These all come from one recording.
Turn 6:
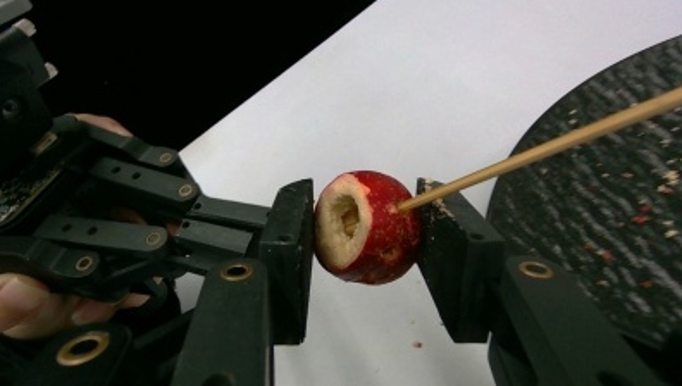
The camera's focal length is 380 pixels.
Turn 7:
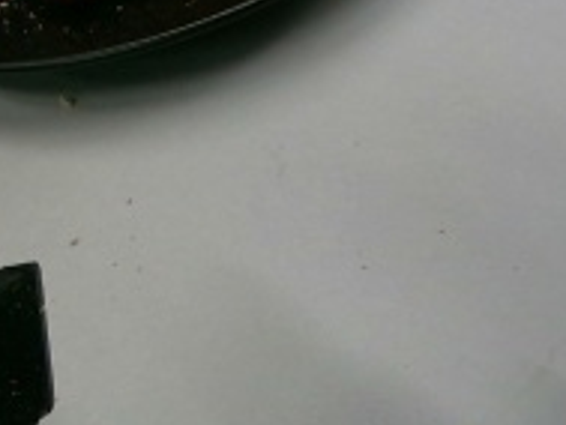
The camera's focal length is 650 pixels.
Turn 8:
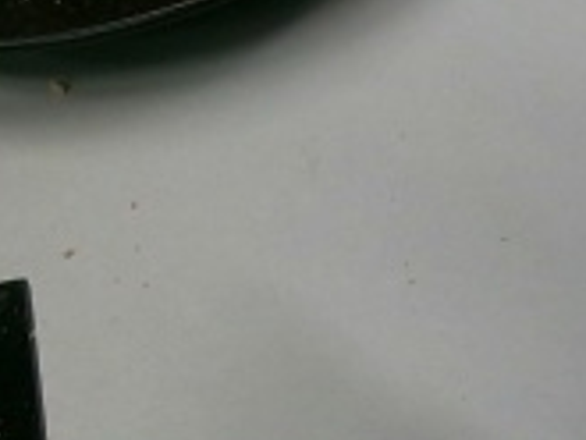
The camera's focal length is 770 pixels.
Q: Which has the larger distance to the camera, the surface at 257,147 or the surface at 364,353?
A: The surface at 257,147
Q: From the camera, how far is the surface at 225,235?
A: 0.160 m
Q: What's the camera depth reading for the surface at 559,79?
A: 0.166 m
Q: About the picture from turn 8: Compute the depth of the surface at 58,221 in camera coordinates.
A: 0.173 m
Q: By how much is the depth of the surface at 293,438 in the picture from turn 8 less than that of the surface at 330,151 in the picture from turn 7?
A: 0.037 m
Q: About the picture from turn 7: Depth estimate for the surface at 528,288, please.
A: 0.133 m
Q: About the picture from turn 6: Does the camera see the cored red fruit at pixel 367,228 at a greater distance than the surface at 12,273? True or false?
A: False
